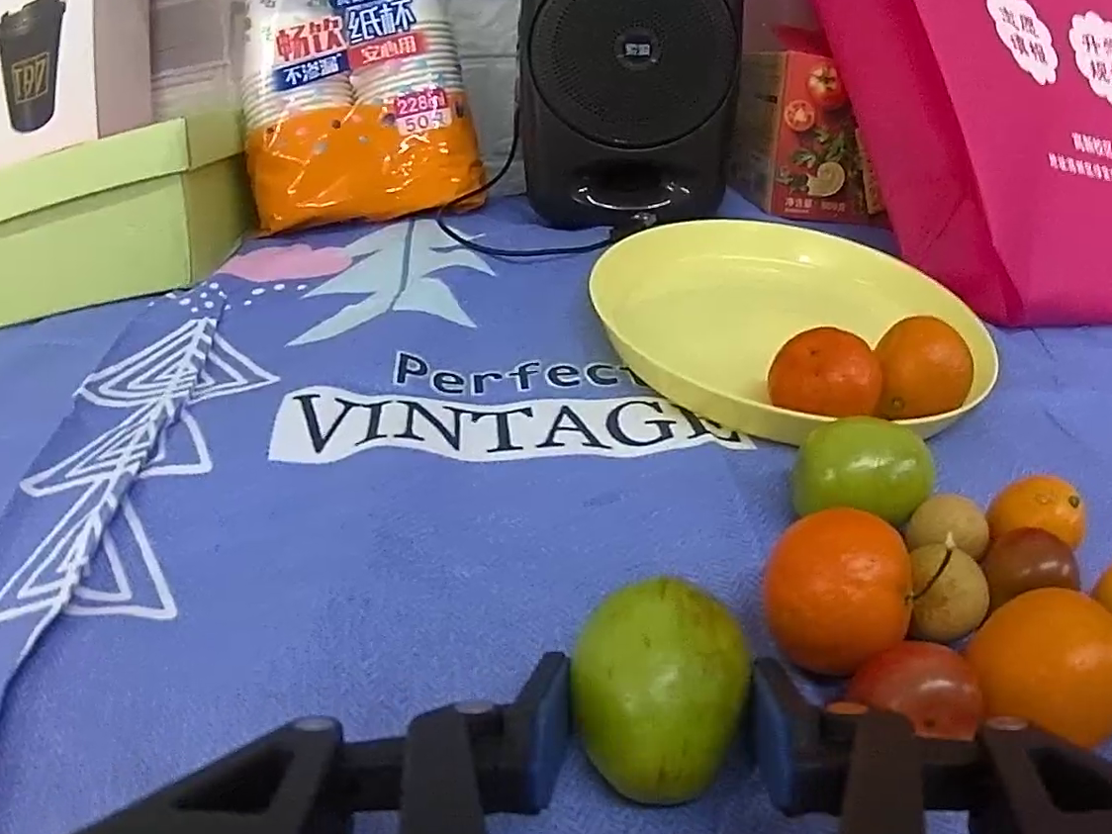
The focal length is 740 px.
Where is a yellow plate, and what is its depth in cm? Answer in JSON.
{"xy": [695, 306], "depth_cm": 33.5}
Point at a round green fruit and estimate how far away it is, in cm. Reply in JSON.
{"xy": [662, 663], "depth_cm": 13.2}
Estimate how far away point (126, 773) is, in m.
0.125
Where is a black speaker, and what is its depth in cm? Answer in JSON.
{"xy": [629, 33], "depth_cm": 35.0}
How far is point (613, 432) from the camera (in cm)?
25.9
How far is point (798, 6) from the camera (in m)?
0.463
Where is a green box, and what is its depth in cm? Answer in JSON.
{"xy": [139, 212], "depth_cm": 29.4}
